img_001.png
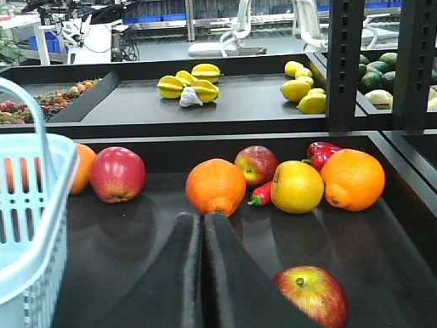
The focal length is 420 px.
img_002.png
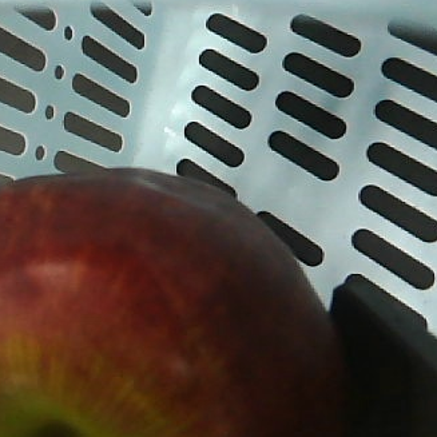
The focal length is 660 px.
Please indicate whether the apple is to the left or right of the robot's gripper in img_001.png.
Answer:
right
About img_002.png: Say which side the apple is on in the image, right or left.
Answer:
left
